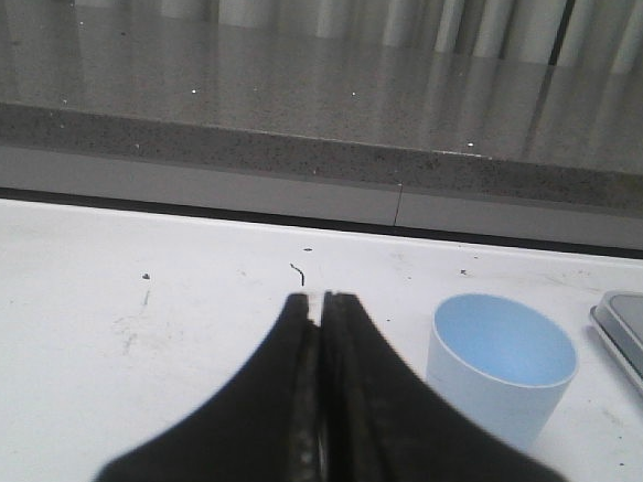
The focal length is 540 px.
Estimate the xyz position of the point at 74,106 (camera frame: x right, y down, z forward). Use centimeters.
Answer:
(-23.0, -12.5, 50.1)

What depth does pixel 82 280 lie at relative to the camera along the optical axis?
42.9 centimetres

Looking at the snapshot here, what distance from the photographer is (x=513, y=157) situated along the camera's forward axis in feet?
1.720

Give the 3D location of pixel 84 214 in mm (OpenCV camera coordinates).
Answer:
(-227, -26, 521)

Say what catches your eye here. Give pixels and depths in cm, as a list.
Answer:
- cup (502, 367): 32.4 cm

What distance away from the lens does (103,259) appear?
1.500ft

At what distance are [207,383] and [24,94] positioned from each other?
0.355 metres

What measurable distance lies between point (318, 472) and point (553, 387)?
0.753 feet

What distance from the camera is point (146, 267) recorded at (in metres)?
0.455

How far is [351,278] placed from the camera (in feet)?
1.567

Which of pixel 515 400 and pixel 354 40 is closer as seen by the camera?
pixel 515 400

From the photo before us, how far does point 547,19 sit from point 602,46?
144 millimetres

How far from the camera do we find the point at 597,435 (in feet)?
1.153

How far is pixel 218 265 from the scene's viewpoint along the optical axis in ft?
1.548

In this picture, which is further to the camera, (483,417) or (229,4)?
(229,4)

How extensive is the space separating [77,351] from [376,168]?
0.989 feet

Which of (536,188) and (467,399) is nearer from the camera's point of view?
(467,399)

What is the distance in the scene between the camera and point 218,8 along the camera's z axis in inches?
42.07
